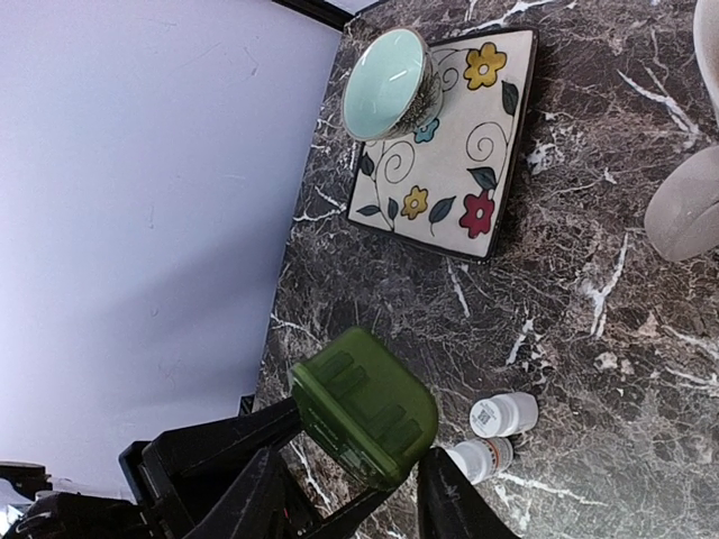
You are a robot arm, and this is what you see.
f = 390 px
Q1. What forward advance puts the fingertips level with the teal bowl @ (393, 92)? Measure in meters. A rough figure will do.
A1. 0.34 meters

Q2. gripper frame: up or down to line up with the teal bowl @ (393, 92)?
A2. Up

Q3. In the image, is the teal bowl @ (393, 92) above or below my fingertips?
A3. Above

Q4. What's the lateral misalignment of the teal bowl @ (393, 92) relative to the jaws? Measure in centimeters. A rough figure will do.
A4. Right: 4 centimeters

